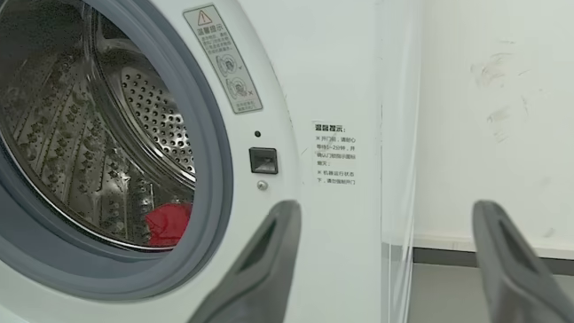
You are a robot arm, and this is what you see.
3D distance between the surface at (384, 104) and the surface at (73, 122) (millimetres) = 649
nearest to cam (the surface at (384, 104)|the surface at (73, 122)) = surface at (384, 104)
depth of the surface at (175, 224) (millimetres) = 682
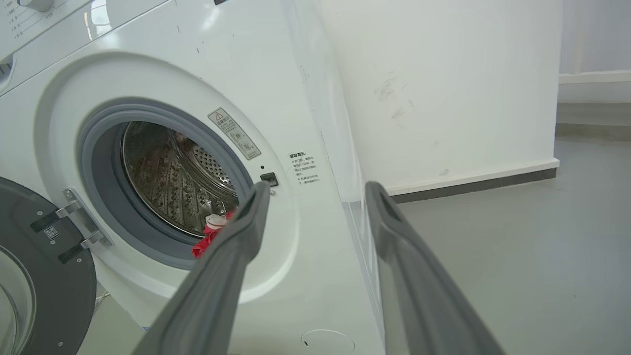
3D distance between the surface at (512, 129) and the surface at (266, 158) (millimetres) = 892
nearest to cam (the surface at (482, 87)|the surface at (266, 158)) = surface at (266, 158)
depth of the surface at (202, 180) (millimetres) = 856
